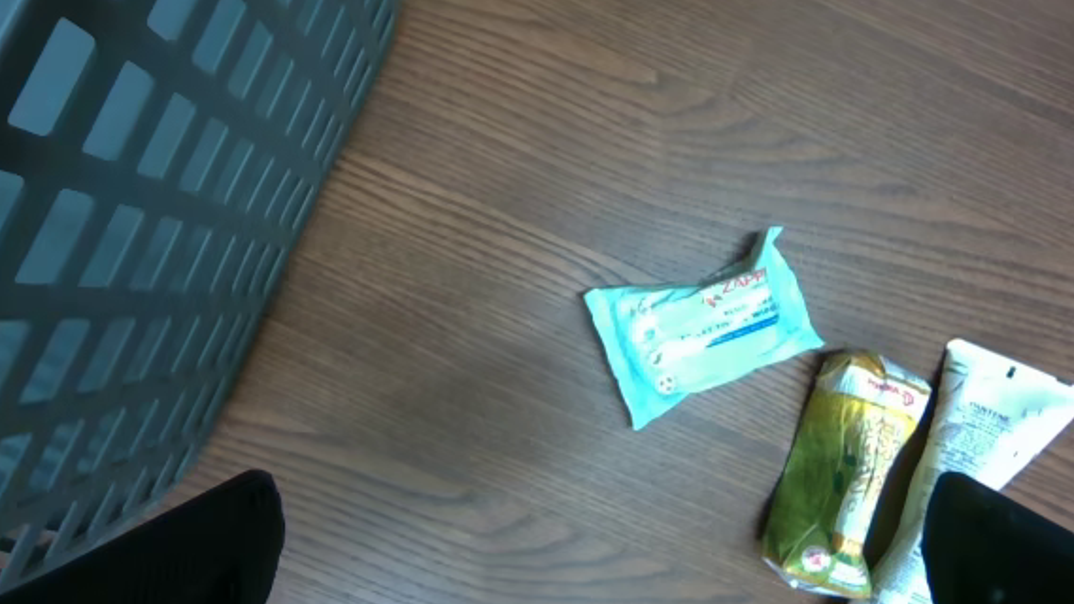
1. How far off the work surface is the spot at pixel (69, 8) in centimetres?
Measured up from the work surface, the spot at pixel (69, 8) is at 23.4cm.
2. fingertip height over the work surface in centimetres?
To bring its tips level with the work surface, the hand must descend 27.8cm.
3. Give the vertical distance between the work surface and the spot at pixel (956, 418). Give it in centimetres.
Relative to the work surface, the height of the spot at pixel (956, 418) is 2.7cm.
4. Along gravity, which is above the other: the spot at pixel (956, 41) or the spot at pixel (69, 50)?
Of the spot at pixel (956, 41) and the spot at pixel (69, 50), the spot at pixel (69, 50) is higher.
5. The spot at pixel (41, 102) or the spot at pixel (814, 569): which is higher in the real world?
The one that's higher is the spot at pixel (41, 102).
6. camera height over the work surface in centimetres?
The camera is 37.5cm above the work surface.
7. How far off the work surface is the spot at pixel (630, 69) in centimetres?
Relative to the work surface, the height of the spot at pixel (630, 69) is 0.0cm.
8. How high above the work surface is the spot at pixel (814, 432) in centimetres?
Relative to the work surface, the height of the spot at pixel (814, 432) is 1.9cm.
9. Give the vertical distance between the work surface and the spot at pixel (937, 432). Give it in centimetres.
The spot at pixel (937, 432) is 1.8cm above the work surface.
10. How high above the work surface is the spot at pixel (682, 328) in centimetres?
The spot at pixel (682, 328) is 3.0cm above the work surface.
